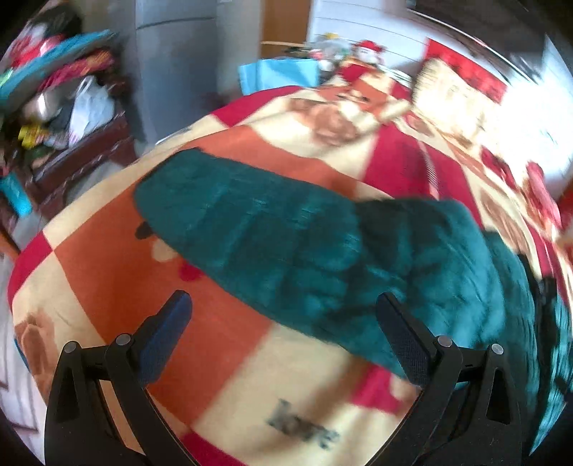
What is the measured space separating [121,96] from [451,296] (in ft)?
4.496

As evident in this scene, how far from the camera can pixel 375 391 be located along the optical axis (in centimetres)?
11.3

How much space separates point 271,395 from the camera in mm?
114

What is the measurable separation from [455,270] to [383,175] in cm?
18.8

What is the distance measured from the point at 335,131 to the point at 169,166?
27.2cm

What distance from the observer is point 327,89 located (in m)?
0.530

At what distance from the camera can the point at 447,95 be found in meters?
0.537

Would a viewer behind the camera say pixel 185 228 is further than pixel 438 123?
No

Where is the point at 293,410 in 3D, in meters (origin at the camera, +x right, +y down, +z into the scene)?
(0.006, 0.111, 0.108)

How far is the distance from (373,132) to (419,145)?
12.2cm

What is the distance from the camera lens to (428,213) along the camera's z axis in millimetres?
151

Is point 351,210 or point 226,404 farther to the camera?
point 351,210

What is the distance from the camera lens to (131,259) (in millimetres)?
164

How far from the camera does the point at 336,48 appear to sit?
64.6cm

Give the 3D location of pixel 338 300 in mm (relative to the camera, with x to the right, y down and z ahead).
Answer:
(36, 43, 137)

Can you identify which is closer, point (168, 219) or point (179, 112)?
point (168, 219)

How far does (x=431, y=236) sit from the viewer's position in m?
0.139
